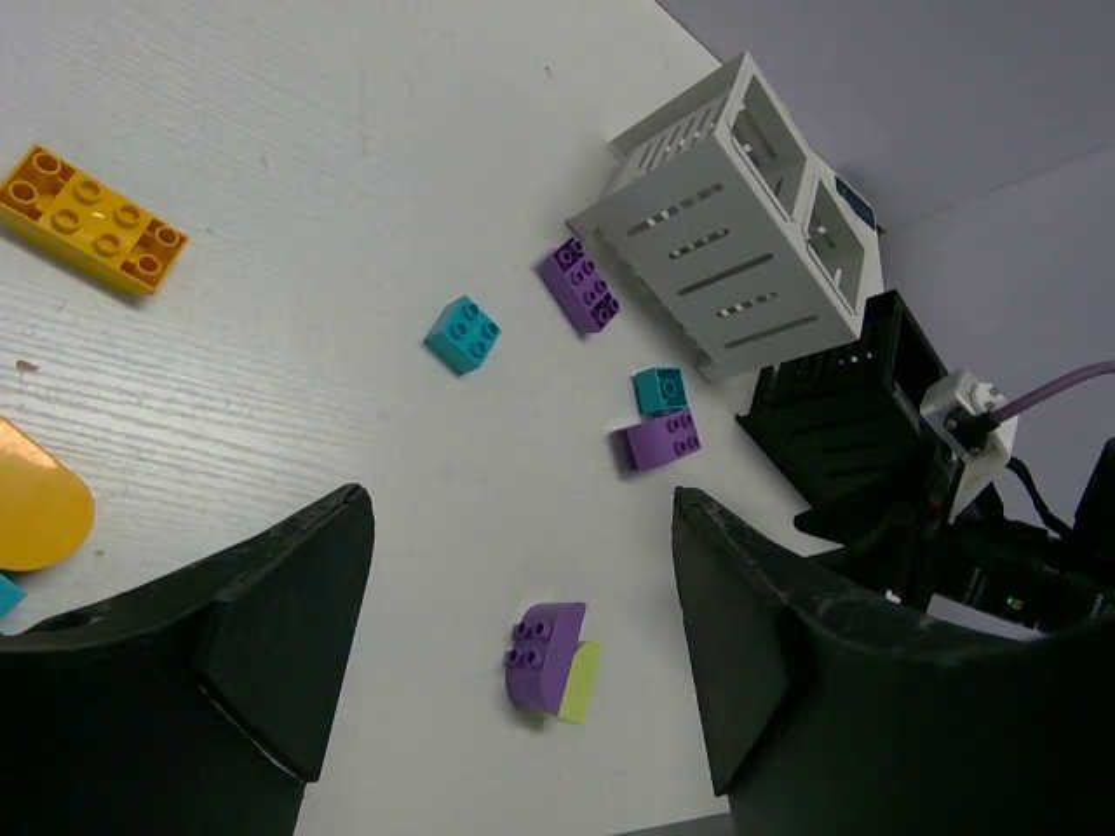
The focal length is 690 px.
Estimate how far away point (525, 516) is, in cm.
42.2
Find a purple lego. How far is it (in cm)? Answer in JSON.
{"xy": [540, 660], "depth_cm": 37.4}
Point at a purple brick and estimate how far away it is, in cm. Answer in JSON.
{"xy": [664, 439], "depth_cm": 46.7}
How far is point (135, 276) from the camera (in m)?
0.286
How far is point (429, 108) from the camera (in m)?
0.433
